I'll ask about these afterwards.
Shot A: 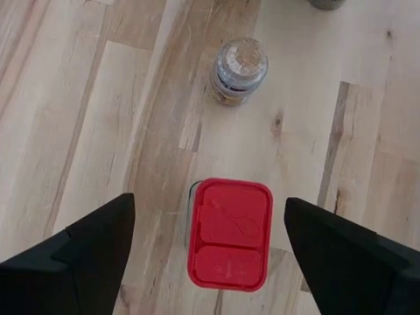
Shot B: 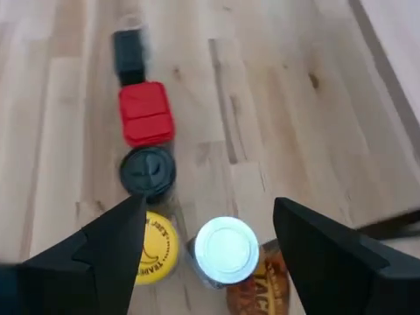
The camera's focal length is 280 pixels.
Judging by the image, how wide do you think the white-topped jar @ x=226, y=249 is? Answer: That'd be about 4.5 cm.
